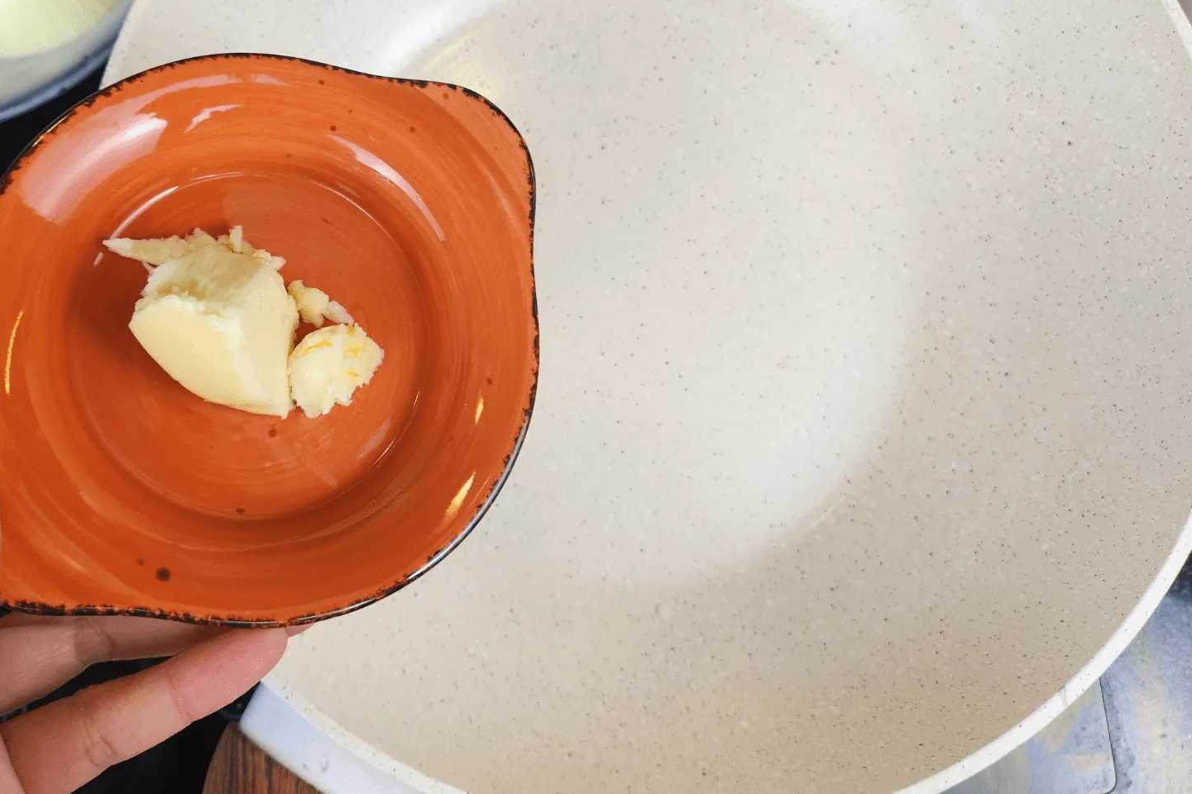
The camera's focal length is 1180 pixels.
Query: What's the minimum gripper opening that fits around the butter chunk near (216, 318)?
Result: 35 millimetres
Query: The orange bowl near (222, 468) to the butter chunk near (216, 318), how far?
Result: 51 millimetres
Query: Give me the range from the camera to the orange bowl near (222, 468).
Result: 281 millimetres
